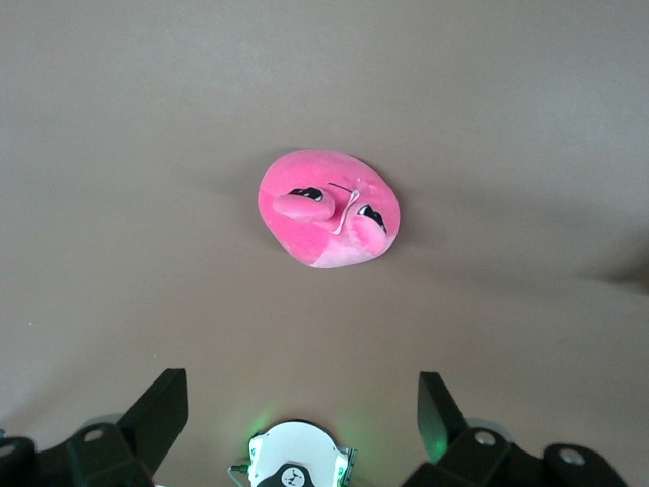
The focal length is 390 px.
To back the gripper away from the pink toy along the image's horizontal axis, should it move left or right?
Left.

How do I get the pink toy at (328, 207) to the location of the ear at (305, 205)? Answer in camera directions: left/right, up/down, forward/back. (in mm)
Left by 22 mm, up by 1 mm, back by 6 mm.

